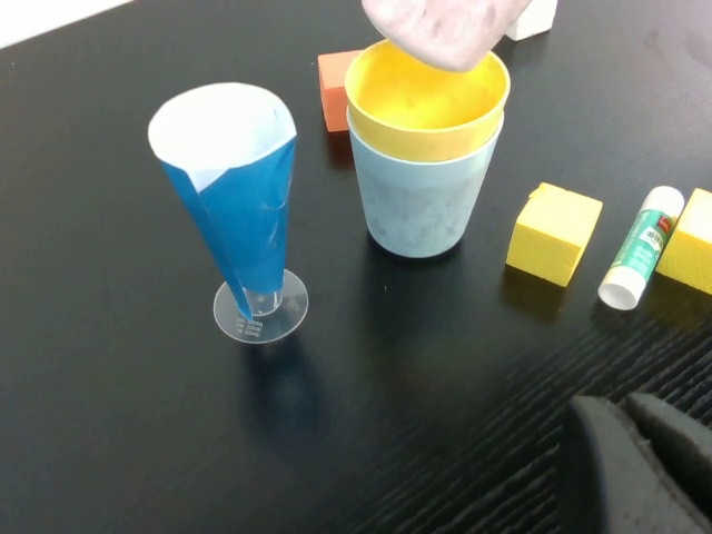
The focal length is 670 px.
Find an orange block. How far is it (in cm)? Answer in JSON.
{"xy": [330, 89], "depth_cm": 43.6}
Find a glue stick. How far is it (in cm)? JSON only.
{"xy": [638, 246], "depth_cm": 36.9}
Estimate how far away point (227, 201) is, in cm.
27.1
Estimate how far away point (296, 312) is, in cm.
36.8
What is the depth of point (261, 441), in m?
0.321
